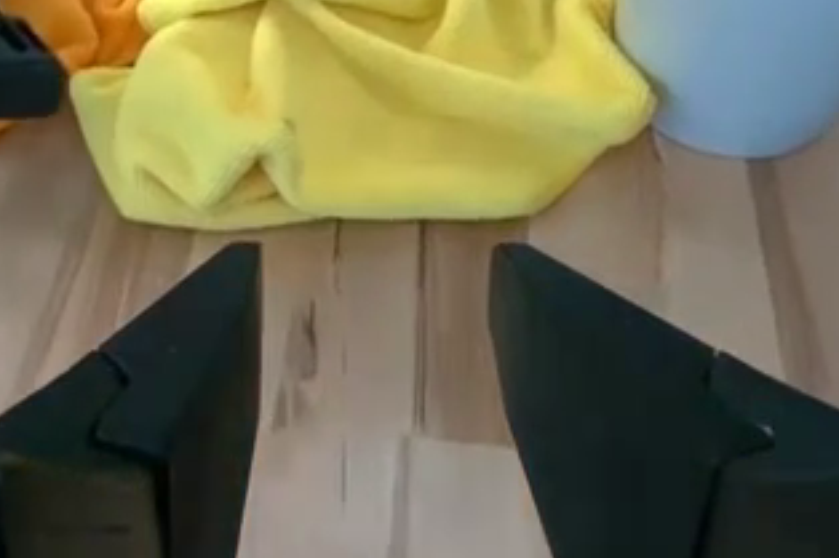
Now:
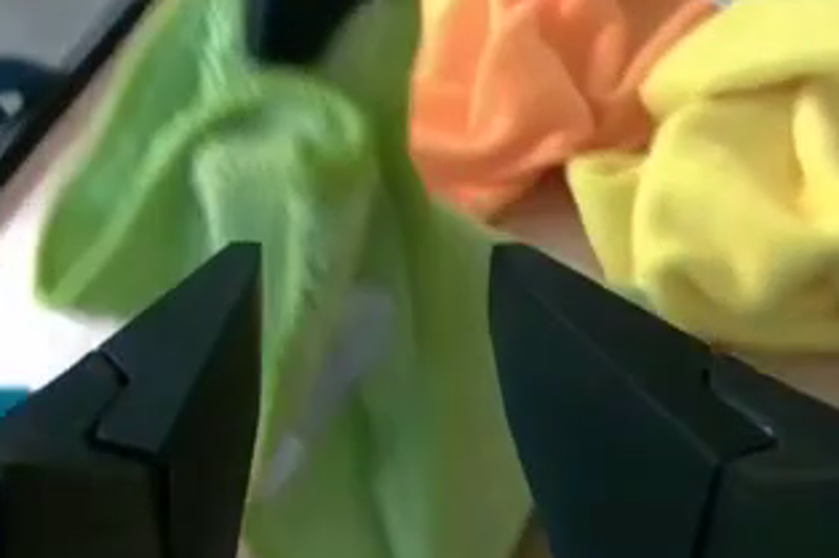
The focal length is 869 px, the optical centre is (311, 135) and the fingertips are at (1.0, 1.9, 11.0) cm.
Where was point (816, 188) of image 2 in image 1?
[259, 95]
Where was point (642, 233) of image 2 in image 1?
[123, 138]
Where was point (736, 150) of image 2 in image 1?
[205, 63]
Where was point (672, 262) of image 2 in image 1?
[143, 163]
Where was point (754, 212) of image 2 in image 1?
[212, 116]
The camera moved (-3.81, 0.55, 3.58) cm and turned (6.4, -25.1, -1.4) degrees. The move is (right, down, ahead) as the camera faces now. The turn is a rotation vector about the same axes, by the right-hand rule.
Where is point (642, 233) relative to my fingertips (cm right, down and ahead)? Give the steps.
Same point in image 1: (123, 138)
Lens distortion: small
With the camera's turn undone = (123, 138) rotated by (-6.4, 25.1, 1.4) degrees = (509, 237)
Parallax in x = 509 − 642 = -133 px
Pixels from centre = 509 − 311 = 198 px
Depth = (focal length × move right − pixels from centre × move ahead) / parallax = (869 × (-3.81) − 198 × 3.58) / (-133) = (-3310.89 − 708.84) / (-133) = -4019.73 / (-133) = 30.2 cm
Right of the camera = (x − centre x) × depth / focal length = (642 − 311) × 30.2 / 869 = 11.5 cm
Down from the camera = (y − centre y) × depth / focal length = (233 − 135) × 30.2 / 869 = 3.4 cm
Offset = (right, down, depth) − fingertips = (11.5, 3.4, 30.2) − (1.0, 1.9, 11.0) = (10.5, 1.5, 19.2) cm
Between the fingers? no
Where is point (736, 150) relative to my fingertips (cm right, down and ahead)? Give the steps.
Same point in image 1: (205, 63)
Lens distortion: small
With the camera's turn undone = (205, 63) rotated by (-6.4, 25.1, 1.4) degrees = (597, 163)
Parallax in x = 597 − 736 = -139 px
Pixels from centre = 597 − 311 = 286 px
Depth = (focal length × move right − pixels from centre × move ahead) / parallax = (869 × (-3.81) − 286 × 3.58) / (-139) = (-3310.89 − 1023.88) / (-139) = -4334.77 / (-139) = 31.2 cm
Right of the camera = (x − centre x) × depth / focal length = (736 − 311) × 31.2 / 869 = 15.3 cm
Down from the camera = (y − centre y) × depth / focal length = (150 − 135) × 31.2 / 869 = 0.5 cm
Offset = (right, down, depth) − fingertips = (15.3, 0.5, 31.2) − (1.0, 1.9, 11.0) = (14.3, -1.4, 20.2) cm
Between the fingers? no
